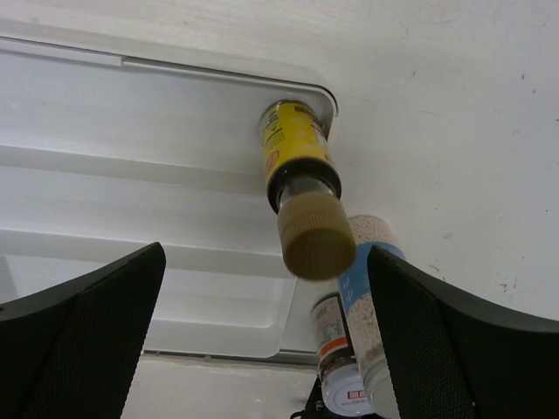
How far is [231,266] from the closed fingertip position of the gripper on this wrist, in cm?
18.1

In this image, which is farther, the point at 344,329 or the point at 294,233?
the point at 344,329

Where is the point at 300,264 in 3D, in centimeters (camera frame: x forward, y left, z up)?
(12.9, -0.8, -1.9)

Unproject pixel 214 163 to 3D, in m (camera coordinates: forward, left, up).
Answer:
(0.268, 0.051, 0.040)

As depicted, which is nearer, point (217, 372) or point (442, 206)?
point (442, 206)

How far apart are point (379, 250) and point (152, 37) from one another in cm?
20.3

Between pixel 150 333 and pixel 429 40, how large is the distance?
355 mm

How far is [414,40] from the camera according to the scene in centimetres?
23.3

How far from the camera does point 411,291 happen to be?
0.099 metres

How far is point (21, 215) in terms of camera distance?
285 mm

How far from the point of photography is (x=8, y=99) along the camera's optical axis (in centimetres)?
23.5

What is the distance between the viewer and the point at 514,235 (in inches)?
12.68

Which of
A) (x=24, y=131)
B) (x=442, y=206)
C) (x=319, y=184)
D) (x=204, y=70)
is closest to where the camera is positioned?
(x=319, y=184)

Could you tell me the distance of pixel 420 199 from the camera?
0.979 feet

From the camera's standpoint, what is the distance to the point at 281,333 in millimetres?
355

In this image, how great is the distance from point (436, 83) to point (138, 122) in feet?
0.720

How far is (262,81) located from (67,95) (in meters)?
0.138

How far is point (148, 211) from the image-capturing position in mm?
288

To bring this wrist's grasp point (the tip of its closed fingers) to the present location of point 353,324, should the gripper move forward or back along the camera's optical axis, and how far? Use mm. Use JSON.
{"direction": "forward", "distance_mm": 80}

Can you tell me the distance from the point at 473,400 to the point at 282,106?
7.73 inches

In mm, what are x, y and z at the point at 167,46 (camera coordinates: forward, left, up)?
(228, 76, 113)

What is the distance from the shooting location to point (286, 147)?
17.5 cm

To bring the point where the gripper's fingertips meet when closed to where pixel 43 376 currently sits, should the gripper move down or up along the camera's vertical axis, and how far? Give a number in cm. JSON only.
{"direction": "down", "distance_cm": 1.9}

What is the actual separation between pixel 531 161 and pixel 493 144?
0.136 ft

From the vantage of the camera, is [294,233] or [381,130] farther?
[381,130]

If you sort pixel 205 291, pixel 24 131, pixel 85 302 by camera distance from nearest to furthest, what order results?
pixel 85 302 → pixel 24 131 → pixel 205 291

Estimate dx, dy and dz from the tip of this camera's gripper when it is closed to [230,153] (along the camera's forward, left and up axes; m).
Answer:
(0.115, 0.032, 0.064)
